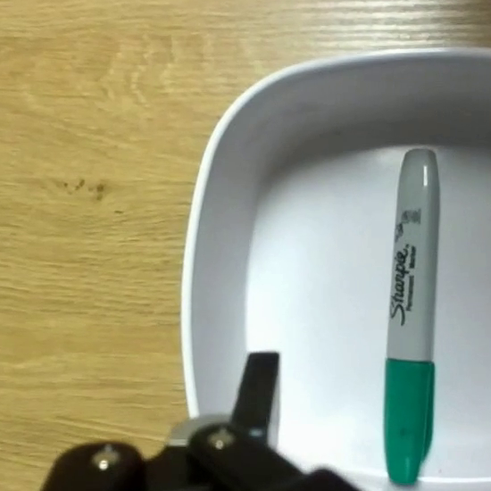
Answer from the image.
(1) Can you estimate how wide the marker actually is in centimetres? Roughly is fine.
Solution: 2 cm
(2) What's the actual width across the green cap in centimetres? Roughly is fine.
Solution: 2 cm
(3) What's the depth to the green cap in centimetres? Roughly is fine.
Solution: 29 cm
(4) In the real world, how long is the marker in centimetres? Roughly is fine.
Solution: 15 cm
